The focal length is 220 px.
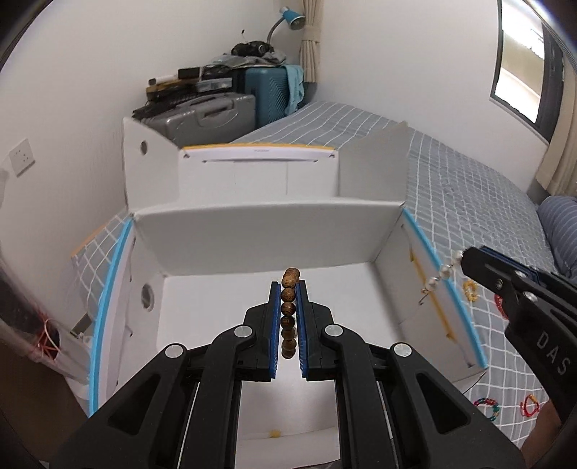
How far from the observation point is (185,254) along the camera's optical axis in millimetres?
256

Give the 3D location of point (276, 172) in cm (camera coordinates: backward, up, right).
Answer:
(-43.7, 13.1, -2.2)

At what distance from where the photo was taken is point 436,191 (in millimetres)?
603

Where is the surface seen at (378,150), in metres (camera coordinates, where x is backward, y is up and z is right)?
(-0.310, 0.136, 0.144)

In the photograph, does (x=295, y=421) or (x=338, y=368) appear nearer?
(x=338, y=368)

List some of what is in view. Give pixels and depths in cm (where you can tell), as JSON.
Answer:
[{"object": "brown wooden bead bracelet", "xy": [289, 310]}, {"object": "open white cardboard box", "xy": [267, 235], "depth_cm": 25.6}]

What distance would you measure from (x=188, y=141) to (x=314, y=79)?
77.7 cm

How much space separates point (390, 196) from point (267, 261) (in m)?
0.193

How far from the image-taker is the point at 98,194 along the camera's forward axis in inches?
22.43

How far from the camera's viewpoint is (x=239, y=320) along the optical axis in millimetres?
257

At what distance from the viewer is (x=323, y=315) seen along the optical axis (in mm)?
90

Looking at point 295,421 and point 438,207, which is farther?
point 438,207

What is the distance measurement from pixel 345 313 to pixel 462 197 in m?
0.694

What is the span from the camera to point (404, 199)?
0.256 meters

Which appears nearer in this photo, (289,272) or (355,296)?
(289,272)

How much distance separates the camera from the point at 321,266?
1.055ft

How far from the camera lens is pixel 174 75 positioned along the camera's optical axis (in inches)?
22.19

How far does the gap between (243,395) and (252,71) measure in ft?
3.302
